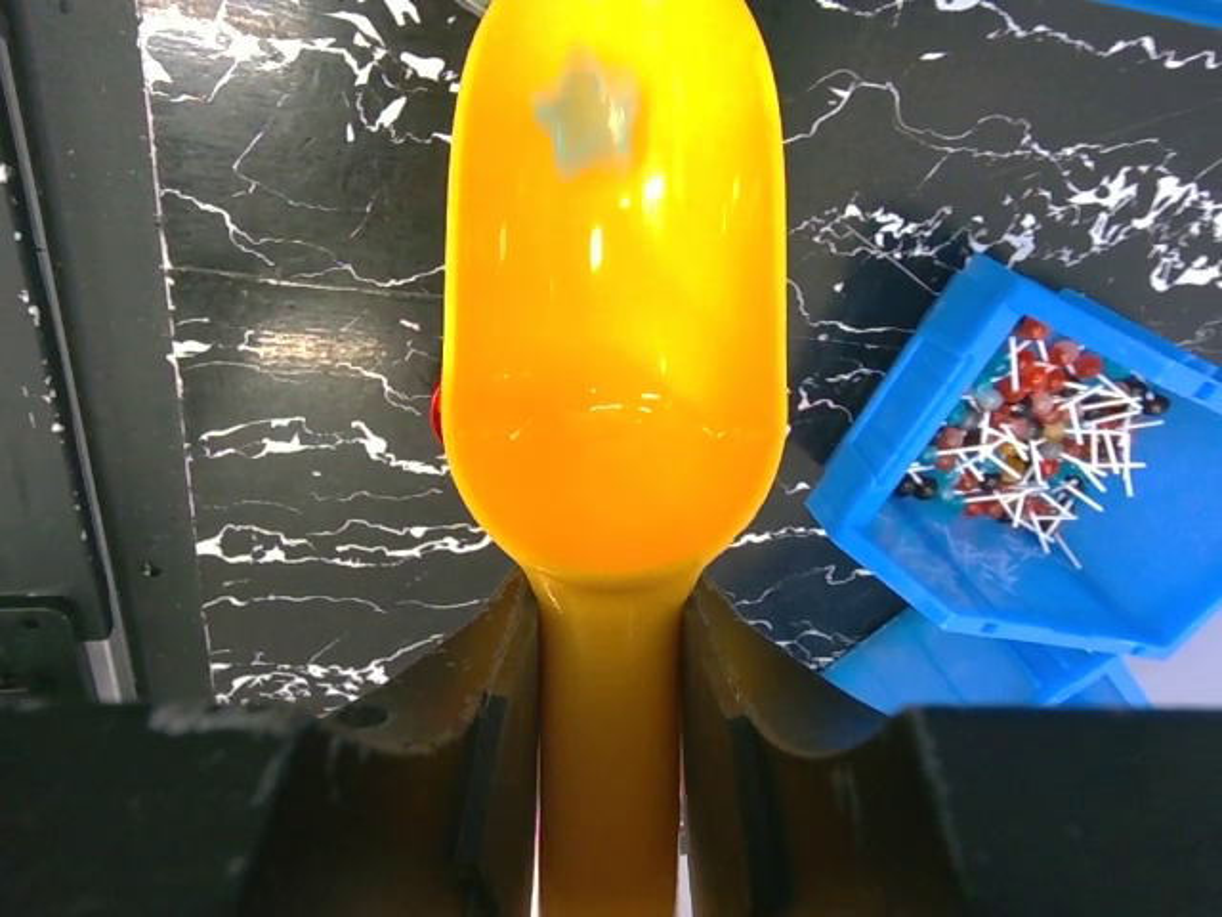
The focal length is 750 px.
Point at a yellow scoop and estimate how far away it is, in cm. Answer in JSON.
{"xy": [613, 377], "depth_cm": 11.4}
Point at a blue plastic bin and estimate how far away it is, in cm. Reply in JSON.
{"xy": [1142, 591], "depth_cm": 45.4}
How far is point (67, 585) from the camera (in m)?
0.343
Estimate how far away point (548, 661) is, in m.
0.120
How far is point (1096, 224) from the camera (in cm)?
38.3
